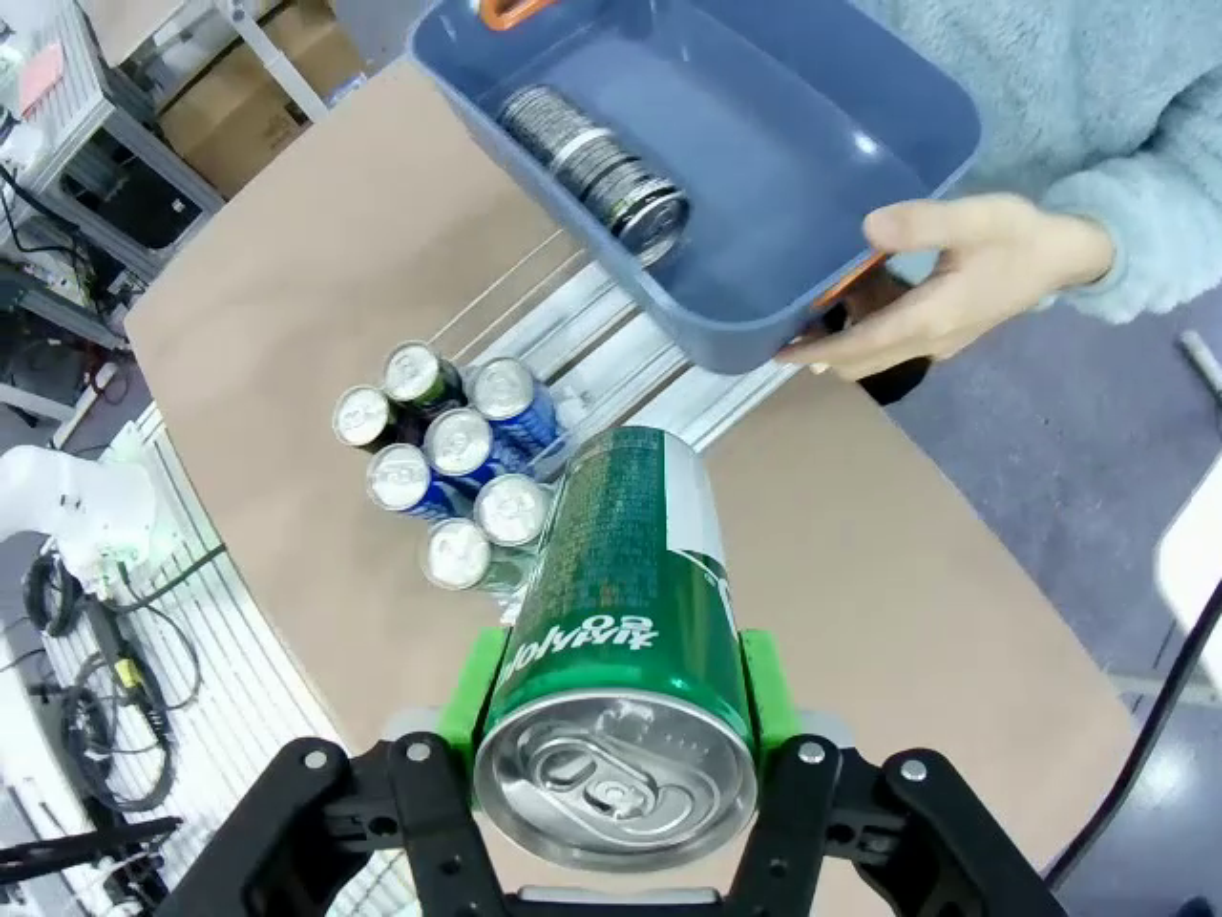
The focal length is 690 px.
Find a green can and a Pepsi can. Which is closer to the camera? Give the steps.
Green can: at (617, 749), depth: about 10.3 cm
Pepsi can: at (516, 402), depth: about 50.6 cm
Comparison: 10.3 < 50.6
Answer: green can
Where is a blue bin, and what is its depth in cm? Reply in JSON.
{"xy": [795, 119], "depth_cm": 37.3}
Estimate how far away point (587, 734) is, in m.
0.103
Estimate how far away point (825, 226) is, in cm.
36.5
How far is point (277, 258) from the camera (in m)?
0.740
